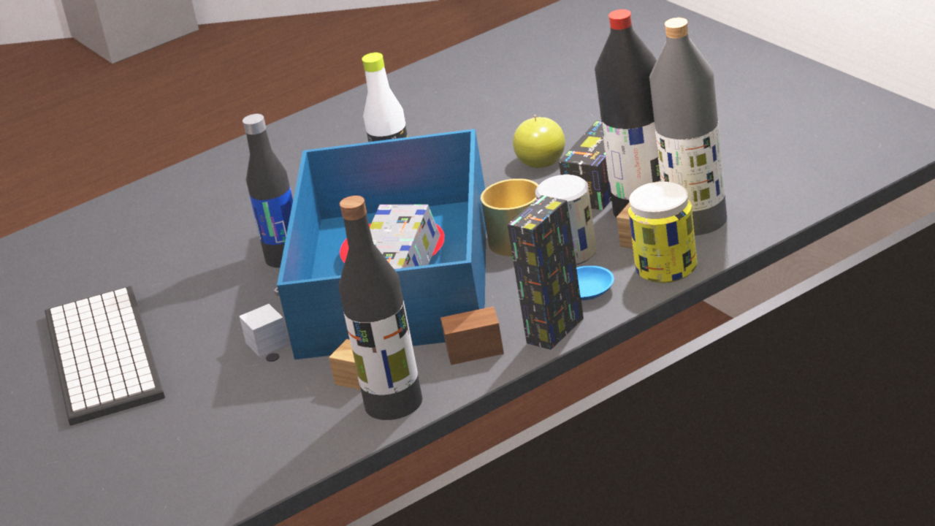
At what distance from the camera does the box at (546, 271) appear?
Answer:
2.53 m
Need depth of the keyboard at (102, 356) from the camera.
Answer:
2.71 m
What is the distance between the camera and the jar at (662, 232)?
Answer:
2.63 m
